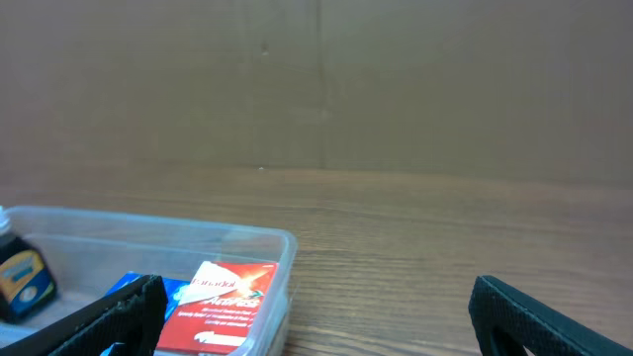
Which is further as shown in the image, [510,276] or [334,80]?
[334,80]

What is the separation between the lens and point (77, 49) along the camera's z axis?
63.4cm

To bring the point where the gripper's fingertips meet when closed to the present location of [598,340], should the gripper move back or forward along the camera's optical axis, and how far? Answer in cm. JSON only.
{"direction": "back", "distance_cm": 3.7}

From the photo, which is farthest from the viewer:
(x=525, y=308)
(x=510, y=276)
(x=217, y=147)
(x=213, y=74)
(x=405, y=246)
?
(x=217, y=147)

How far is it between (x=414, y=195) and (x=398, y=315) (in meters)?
0.261

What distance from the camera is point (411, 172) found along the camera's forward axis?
0.615 meters

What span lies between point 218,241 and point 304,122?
0.365 metres

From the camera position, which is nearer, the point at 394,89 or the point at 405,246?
the point at 405,246

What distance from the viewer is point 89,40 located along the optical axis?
24.41 inches

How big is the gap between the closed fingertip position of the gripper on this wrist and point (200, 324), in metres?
0.168

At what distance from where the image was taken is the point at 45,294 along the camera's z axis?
333mm

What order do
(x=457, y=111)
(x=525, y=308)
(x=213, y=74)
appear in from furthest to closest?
(x=213, y=74), (x=457, y=111), (x=525, y=308)

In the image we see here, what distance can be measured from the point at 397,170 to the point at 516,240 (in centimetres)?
24.6

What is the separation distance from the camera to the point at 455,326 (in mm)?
304

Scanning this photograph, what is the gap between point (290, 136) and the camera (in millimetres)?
631

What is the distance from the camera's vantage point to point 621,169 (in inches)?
21.23

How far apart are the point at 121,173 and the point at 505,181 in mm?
754

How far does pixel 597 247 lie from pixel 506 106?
248 millimetres

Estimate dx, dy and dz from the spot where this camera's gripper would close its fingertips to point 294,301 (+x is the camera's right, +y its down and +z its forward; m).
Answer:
(-0.020, 0.097, 0.245)

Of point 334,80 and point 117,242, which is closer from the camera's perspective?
point 117,242

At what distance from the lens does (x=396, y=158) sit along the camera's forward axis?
0.609 m

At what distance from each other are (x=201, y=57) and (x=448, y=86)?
44.4cm

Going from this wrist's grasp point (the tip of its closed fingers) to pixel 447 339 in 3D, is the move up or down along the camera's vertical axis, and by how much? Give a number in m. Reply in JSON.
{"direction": "down", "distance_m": 0.114}

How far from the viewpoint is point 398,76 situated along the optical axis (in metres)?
0.544

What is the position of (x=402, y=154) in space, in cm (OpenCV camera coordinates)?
(16.6, -4.1, 60.3)

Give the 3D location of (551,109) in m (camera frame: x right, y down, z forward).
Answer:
(0.390, -0.111, 0.520)

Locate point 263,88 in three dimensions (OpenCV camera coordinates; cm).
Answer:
(-9.3, -16.4, 59.8)
